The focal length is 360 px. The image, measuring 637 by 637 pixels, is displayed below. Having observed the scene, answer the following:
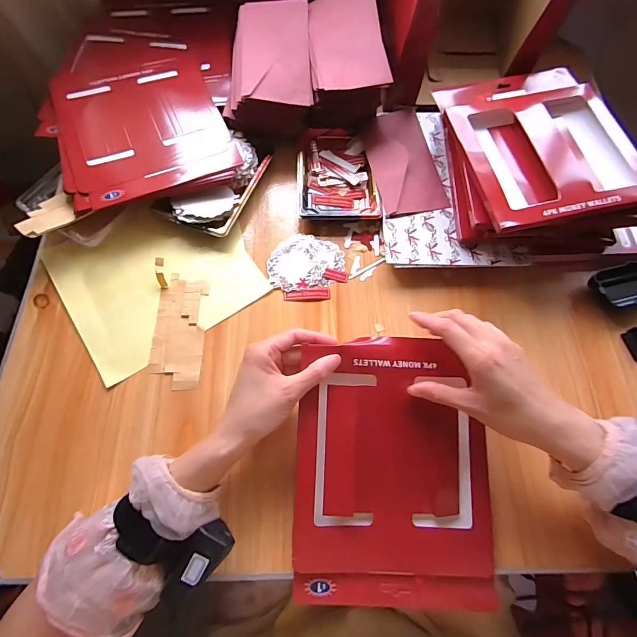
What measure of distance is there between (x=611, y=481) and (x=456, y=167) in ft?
1.240

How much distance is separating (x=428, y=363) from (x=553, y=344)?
18.6cm

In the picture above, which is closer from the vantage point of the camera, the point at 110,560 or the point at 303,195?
the point at 110,560

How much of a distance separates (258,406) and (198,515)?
106mm

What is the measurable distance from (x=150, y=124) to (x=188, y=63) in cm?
14.4

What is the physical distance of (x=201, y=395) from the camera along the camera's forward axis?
0.412 metres

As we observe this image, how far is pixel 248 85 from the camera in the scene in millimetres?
476

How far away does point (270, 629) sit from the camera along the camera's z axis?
16.85 inches

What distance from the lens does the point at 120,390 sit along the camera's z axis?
0.411 metres

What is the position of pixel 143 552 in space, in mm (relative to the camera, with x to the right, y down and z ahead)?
(-146, 196, 303)

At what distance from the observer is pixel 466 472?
0.366m

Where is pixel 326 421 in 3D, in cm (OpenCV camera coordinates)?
(0.8, 10.1, 35.7)

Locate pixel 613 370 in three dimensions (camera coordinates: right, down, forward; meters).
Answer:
(0.355, 0.062, 0.434)

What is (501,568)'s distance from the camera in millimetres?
365

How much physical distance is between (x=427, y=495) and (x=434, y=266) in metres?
0.264

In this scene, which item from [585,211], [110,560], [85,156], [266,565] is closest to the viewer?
[110,560]

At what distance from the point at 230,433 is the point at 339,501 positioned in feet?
0.412

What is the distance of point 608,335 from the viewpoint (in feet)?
1.473

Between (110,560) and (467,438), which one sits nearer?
(110,560)

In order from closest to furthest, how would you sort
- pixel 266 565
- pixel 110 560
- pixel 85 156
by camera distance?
pixel 110 560, pixel 266 565, pixel 85 156

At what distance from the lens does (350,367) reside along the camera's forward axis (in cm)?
36.4

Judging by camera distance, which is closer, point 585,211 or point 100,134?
point 585,211

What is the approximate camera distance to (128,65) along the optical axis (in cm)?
55.3
